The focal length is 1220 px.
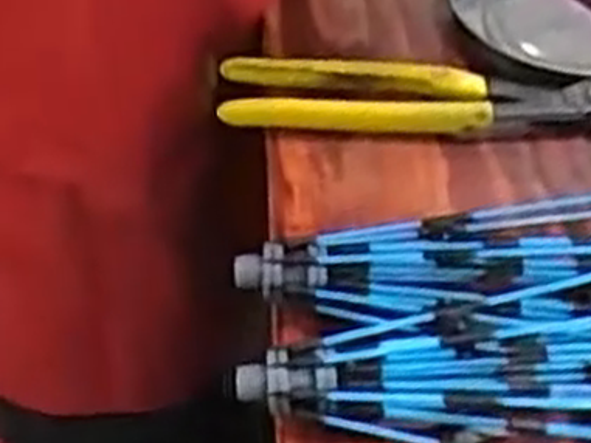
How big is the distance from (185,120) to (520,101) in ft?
0.636

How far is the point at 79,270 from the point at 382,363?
0.350 meters

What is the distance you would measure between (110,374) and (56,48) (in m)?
0.283

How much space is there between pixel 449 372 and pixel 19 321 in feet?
1.423

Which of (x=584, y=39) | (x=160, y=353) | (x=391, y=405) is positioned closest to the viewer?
(x=391, y=405)

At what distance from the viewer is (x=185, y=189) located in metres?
0.734

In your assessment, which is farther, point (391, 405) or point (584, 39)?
point (584, 39)

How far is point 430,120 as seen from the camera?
61.7 centimetres

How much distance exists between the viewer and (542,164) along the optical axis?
62.8 centimetres

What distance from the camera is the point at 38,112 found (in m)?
0.663

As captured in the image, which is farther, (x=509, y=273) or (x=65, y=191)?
(x=65, y=191)

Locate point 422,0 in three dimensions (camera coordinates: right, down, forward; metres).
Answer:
(0.077, -0.133, 0.740)

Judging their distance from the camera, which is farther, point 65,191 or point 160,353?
point 160,353

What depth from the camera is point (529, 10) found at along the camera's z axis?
720 mm

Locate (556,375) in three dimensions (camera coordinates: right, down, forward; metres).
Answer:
(0.098, 0.058, 0.455)

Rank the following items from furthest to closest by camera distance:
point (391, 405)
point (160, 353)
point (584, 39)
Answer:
1. point (160, 353)
2. point (584, 39)
3. point (391, 405)

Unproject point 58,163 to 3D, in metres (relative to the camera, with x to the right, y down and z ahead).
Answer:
(-0.132, -0.032, 0.688)

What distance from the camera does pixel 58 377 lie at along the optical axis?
842 mm

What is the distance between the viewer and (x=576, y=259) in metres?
0.488

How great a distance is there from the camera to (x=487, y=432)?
1.502ft

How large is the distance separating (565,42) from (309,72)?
16.0cm

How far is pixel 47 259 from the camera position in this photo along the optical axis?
762mm

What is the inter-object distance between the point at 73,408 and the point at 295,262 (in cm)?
40.9
